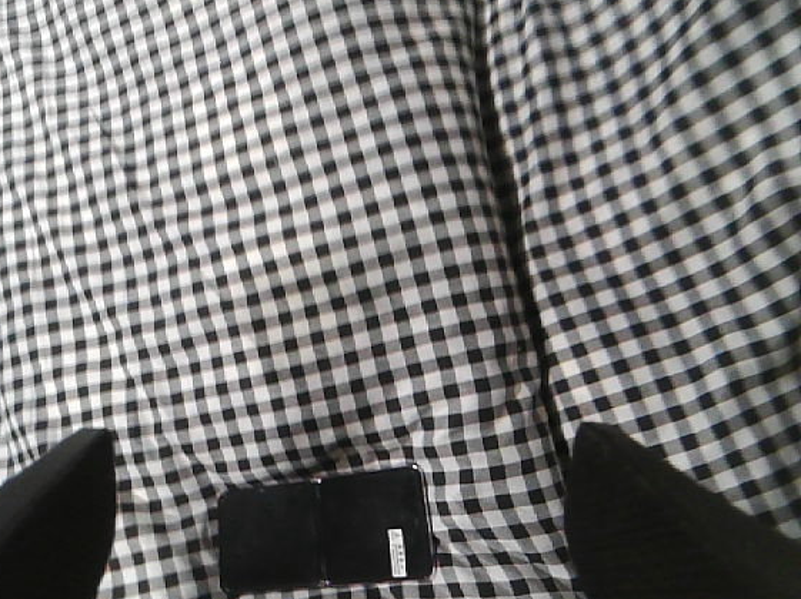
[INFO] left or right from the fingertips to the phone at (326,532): left
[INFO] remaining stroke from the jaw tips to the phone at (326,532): 32.8 centimeters
